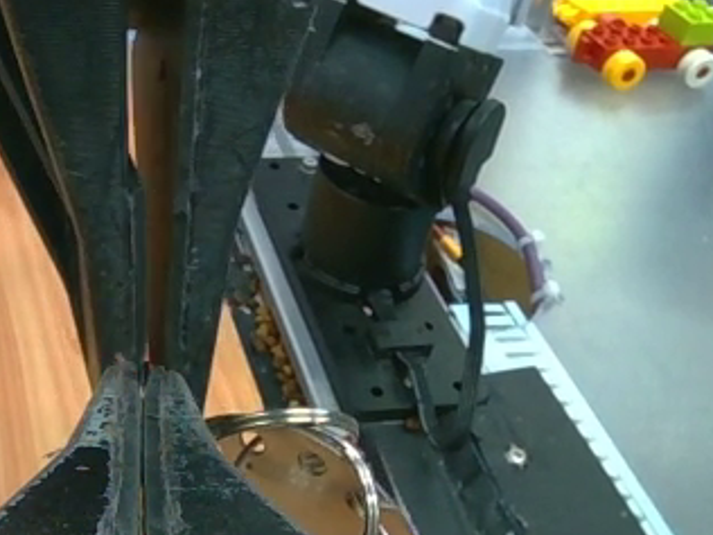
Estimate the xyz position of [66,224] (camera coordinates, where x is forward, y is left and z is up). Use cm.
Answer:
(16.8, 5.1, 0.8)

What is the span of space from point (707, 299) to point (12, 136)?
0.476 meters

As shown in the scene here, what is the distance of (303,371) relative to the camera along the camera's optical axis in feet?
1.510

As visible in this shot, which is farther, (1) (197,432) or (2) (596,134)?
(2) (596,134)

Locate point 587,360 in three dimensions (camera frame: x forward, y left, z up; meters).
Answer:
(0.513, -0.110, -0.046)

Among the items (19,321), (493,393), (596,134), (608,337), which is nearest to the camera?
(19,321)

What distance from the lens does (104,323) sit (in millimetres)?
147

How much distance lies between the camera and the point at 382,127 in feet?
1.376

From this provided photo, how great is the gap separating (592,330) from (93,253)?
1.379 feet

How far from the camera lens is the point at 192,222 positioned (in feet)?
0.475

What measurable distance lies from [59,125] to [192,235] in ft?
0.088

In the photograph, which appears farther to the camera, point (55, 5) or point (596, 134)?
point (596, 134)

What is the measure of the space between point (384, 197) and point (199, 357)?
0.317m

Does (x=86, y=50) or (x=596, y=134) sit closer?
(x=86, y=50)

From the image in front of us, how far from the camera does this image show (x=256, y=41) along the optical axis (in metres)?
0.136

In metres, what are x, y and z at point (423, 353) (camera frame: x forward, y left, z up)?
(0.478, -0.029, -0.041)

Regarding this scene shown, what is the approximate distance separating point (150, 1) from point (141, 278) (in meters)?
0.042

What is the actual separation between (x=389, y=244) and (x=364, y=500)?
13.3 cm

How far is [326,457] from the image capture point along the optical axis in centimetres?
41.0

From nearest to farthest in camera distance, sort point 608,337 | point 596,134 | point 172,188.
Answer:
point 172,188 → point 608,337 → point 596,134

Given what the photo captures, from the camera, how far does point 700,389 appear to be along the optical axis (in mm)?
515

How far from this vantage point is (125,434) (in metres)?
0.110

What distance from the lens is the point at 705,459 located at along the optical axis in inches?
18.78
